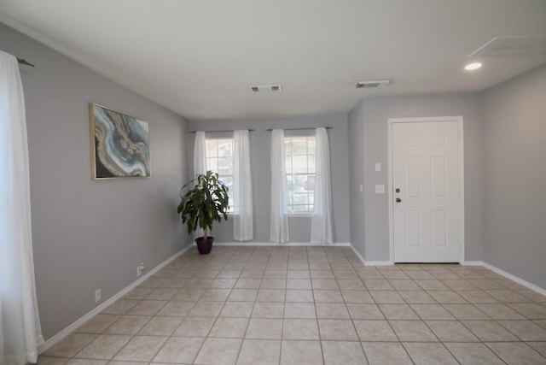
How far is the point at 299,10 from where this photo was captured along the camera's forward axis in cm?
165

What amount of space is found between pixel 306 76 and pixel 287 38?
0.81m

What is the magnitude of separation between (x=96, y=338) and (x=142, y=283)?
110cm

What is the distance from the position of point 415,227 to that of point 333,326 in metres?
2.18

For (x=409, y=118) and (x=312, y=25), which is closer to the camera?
(x=312, y=25)

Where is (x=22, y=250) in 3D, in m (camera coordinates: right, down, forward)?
(-1.74, 0.47, 1.68)

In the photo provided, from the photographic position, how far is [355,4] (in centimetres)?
160

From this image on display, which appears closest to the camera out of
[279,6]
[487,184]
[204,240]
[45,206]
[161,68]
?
[279,6]

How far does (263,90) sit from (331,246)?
10.2 ft

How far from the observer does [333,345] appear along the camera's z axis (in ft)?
6.41

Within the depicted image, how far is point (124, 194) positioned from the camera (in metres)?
2.94

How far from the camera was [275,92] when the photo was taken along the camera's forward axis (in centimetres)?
327

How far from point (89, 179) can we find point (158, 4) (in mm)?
1795

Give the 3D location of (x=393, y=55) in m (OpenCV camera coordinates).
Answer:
(1.15, -1.21, 2.30)

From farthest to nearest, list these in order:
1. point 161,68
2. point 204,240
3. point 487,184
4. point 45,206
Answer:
point 204,240, point 487,184, point 161,68, point 45,206

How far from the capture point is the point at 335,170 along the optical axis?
4.70m

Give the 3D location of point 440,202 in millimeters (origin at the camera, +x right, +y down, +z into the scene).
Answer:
(2457, 288, 3547)

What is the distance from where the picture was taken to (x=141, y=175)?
319 cm

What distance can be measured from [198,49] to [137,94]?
1.61 m

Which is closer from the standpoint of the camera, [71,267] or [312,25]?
[312,25]

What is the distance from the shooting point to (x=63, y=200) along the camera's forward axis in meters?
2.15

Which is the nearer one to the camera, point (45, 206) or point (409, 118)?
point (45, 206)

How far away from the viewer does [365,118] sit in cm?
357
